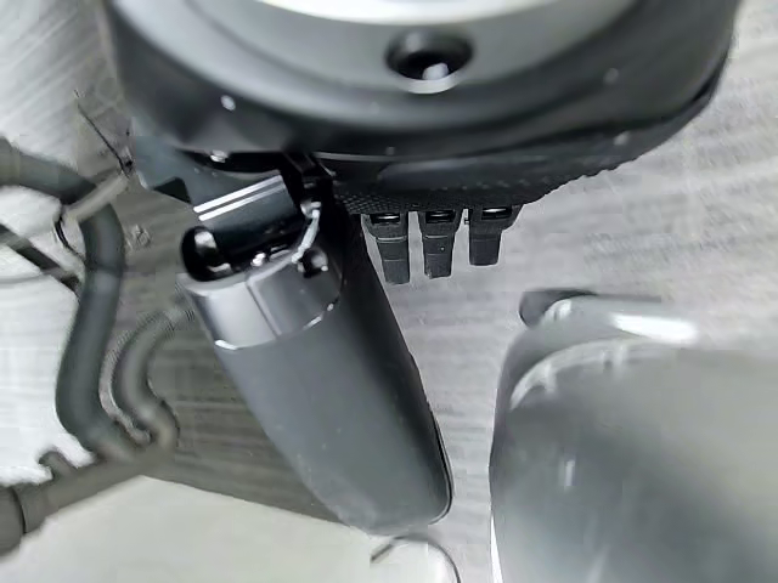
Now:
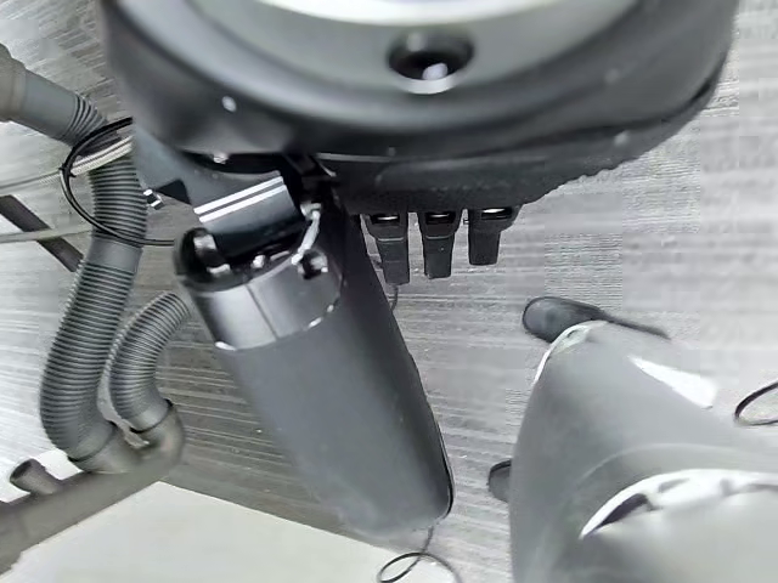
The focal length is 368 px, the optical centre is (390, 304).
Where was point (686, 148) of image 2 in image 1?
hidden
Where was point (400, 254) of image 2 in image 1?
on the gripper
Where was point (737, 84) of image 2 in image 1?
hidden
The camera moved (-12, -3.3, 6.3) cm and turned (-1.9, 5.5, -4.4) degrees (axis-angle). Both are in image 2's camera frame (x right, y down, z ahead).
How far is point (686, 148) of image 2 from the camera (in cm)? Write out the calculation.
In image 1: hidden, so can't triangulate
Depth ≈ 50.1 cm
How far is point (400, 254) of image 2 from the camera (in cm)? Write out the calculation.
In image 1: it moves with the camera, so can't triangulate
Depth ≈ 14.1 cm
